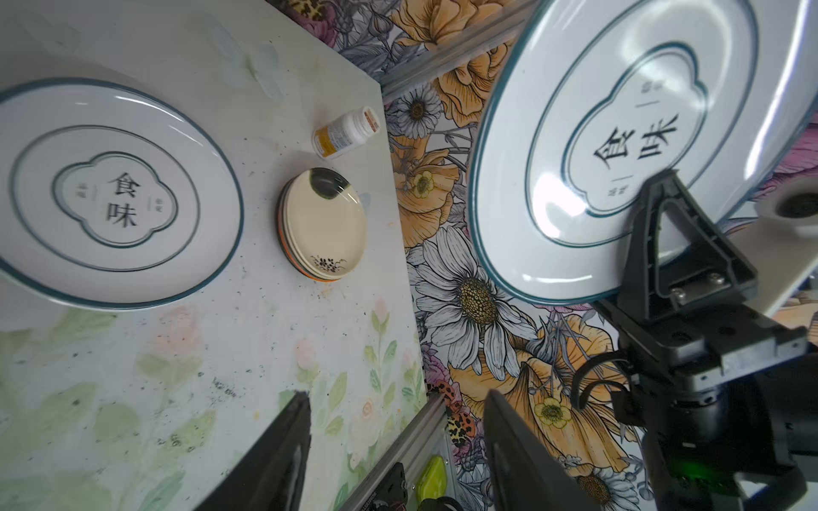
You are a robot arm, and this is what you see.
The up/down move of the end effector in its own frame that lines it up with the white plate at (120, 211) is 2 mm up.
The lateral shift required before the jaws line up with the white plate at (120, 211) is 235 mm to the left.
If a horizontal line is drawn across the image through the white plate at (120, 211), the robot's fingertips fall below it.
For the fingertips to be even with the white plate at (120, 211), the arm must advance 174 mm.
